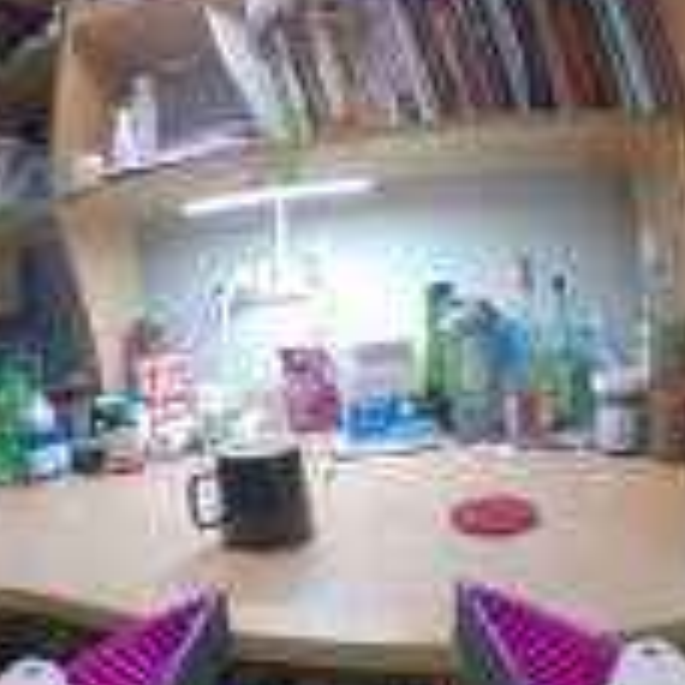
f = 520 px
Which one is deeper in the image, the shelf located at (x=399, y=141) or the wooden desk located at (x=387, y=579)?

The shelf

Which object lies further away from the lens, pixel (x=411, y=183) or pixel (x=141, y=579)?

Pixel (x=411, y=183)

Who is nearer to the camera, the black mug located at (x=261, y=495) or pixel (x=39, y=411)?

The black mug located at (x=261, y=495)

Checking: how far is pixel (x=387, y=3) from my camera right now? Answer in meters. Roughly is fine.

0.71 meters

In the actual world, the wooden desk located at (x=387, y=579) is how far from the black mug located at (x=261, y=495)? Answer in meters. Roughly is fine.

0.14 meters

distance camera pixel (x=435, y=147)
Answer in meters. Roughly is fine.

0.75 meters

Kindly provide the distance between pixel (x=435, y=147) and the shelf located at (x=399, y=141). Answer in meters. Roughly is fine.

0.07 meters

